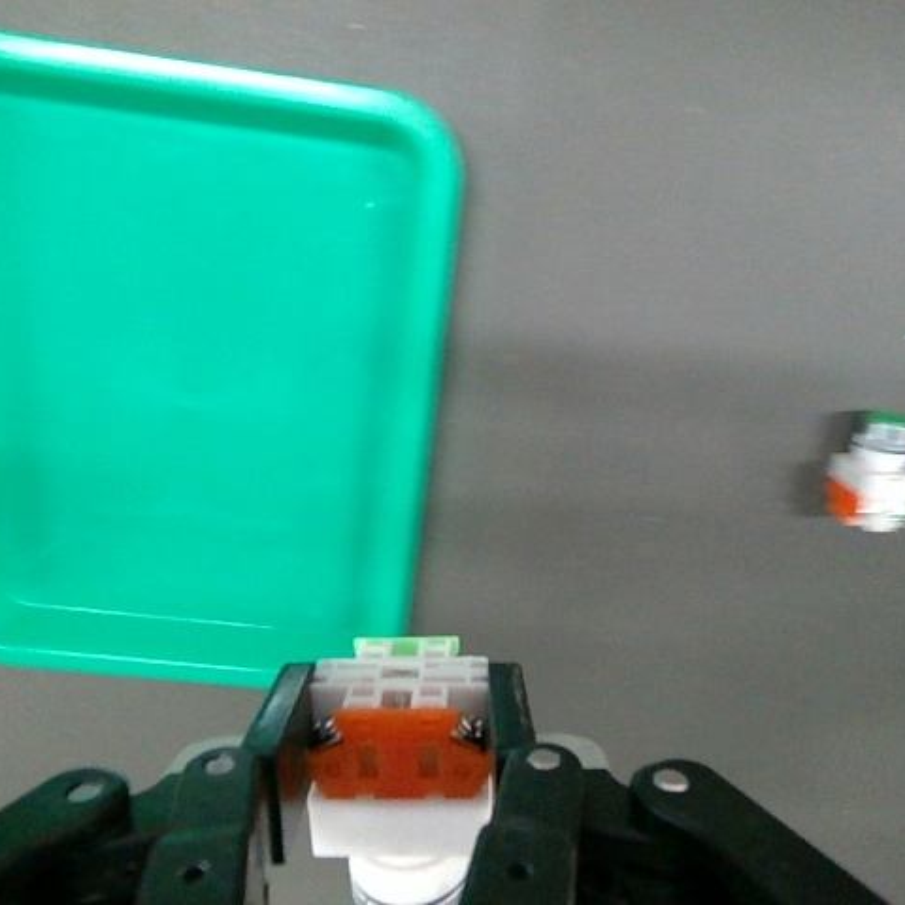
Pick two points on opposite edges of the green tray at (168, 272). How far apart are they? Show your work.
Actual span ≈ 32.9 cm
Edge pixels: (94, 669), (169, 61)
Span in pixels = √((169 − 94)² + (669 − 61)²) = 613 px
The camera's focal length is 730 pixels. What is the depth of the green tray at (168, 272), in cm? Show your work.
Distance from the camera = focal length × actual span ÷ span in pixels = 730 × 32.9 ÷ 613 = 39.2 cm
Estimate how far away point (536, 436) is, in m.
0.415
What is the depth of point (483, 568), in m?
0.445
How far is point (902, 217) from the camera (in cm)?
37.8
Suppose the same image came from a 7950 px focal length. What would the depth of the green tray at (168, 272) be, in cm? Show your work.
Distance from the camera = focal length × actual span ÷ span in pixels = 7950 × 32.9 ÷ 613 = 426.7 cm
